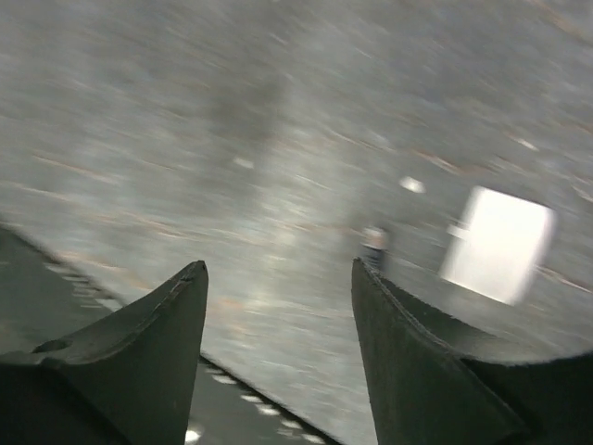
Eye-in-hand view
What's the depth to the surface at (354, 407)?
0.227m
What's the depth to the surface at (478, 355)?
0.065m
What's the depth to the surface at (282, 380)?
0.241m
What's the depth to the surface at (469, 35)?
0.197m
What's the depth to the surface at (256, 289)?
0.243m
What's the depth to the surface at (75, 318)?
0.291m
